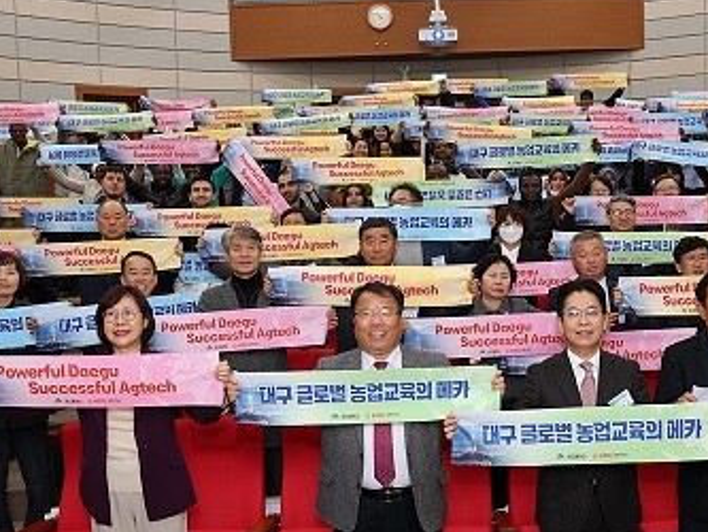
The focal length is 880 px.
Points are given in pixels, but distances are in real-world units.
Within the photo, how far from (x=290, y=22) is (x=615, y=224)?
450 inches

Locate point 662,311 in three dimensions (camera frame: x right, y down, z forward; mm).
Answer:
(1554, 229, 4350)

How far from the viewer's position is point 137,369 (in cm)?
326

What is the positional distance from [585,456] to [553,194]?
413 cm

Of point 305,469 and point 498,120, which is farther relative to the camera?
point 498,120

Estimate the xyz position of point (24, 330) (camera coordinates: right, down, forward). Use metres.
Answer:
(-1.53, 0.31, 4.22)

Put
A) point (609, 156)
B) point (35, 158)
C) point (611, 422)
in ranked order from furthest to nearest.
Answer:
point (35, 158)
point (609, 156)
point (611, 422)

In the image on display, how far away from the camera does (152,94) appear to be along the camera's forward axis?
15.2m

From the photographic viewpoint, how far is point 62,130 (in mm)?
9305

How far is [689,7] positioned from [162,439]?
14.1 m

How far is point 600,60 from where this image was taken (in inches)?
610

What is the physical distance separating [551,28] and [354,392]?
13.4m

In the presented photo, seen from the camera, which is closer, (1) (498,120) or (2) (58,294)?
(2) (58,294)

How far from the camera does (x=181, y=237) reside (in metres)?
6.23

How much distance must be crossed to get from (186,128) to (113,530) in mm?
7539

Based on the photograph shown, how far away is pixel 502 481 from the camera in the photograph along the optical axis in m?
4.19

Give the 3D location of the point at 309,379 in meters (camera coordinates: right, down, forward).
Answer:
(-0.16, 0.42, 3.22)

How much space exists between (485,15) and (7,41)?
7.72 meters

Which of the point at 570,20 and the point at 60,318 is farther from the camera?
the point at 570,20

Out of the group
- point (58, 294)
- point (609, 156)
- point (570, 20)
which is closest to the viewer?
point (58, 294)

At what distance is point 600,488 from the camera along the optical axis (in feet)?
9.99

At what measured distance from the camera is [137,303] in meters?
3.38

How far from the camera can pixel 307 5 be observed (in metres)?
15.7
